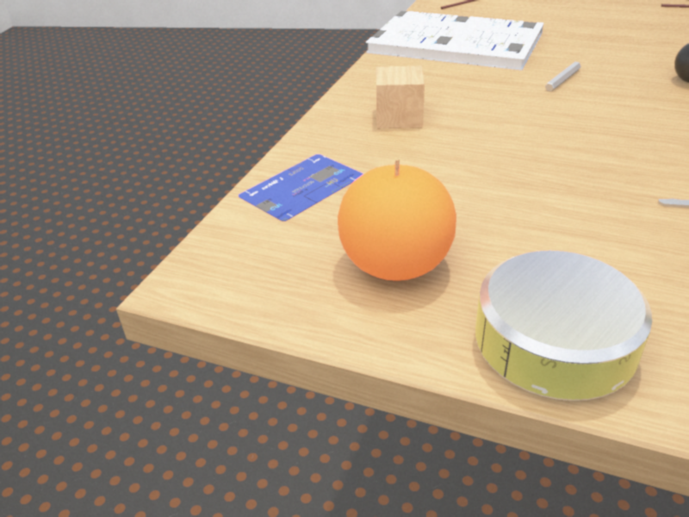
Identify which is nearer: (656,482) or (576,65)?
(656,482)

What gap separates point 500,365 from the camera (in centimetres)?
32.0

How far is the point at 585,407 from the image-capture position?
0.311 metres

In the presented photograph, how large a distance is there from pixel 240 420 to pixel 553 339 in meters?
1.276

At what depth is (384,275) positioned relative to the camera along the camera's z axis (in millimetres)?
372

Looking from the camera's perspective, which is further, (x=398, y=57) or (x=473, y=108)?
(x=398, y=57)

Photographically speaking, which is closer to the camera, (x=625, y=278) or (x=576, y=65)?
(x=625, y=278)

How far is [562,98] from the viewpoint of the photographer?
593 millimetres

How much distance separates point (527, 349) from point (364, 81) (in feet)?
1.365

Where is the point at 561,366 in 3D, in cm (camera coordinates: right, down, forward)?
(10.2, 5.1, 29.7)

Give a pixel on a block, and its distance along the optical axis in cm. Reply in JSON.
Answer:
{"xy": [400, 96], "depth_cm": 54.0}

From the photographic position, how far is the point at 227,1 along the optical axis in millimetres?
3682

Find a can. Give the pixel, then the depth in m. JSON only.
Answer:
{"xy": [561, 325], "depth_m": 0.307}

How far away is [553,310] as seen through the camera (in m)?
0.316

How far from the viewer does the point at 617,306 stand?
0.316 meters

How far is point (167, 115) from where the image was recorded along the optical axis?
283.1 centimetres

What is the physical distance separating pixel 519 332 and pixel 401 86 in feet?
0.966

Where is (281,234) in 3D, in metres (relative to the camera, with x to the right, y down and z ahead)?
(-0.044, -0.016, 0.438)

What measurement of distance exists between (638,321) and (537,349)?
5.4 centimetres
